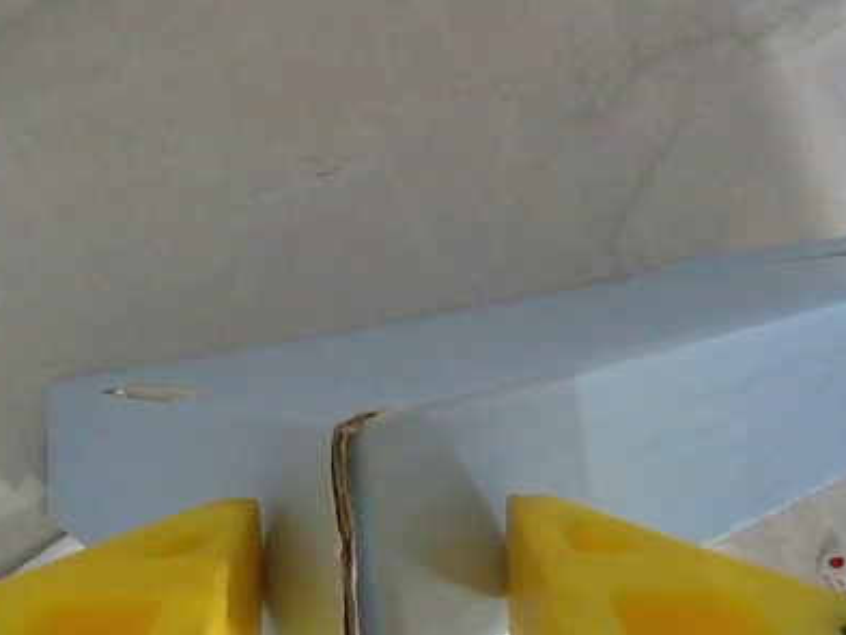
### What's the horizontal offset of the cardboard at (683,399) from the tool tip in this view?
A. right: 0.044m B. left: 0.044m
A. right: 0.044m

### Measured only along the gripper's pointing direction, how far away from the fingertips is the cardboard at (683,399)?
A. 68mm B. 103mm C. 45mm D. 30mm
D. 30mm

